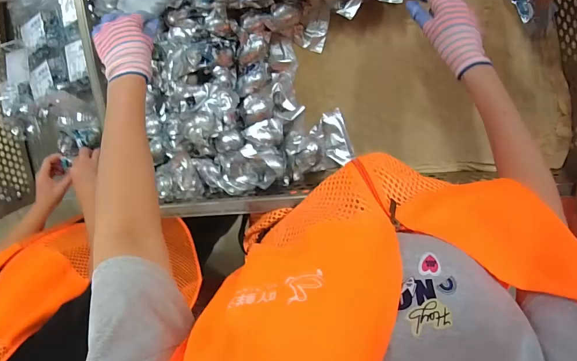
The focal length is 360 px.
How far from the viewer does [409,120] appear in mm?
559

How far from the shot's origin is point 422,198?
1.137 feet

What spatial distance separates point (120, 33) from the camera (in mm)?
409

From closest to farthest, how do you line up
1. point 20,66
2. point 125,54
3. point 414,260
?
1. point 414,260
2. point 125,54
3. point 20,66

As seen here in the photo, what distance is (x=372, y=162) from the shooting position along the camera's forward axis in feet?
1.25

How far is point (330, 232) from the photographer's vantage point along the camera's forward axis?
0.32m

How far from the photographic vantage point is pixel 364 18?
532 millimetres

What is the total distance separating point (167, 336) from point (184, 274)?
50.9cm

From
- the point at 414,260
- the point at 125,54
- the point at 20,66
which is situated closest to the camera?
the point at 414,260

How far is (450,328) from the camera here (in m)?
0.21

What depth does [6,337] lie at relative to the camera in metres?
0.34

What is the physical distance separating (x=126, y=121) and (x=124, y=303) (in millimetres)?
223

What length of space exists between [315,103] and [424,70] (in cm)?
19.6

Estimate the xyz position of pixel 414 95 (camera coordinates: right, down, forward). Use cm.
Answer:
(21.1, -14.0, 54.9)

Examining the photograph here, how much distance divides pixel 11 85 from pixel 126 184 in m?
0.55

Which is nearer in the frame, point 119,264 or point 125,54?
point 119,264

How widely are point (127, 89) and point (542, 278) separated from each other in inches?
19.42

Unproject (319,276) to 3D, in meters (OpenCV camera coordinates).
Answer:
(0.025, 0.071, 0.263)

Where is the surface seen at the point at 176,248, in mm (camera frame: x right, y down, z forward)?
(-246, 149, 747)

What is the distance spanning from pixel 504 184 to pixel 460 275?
0.14m

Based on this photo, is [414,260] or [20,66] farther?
[20,66]

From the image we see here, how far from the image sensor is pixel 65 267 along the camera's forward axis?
1.553ft
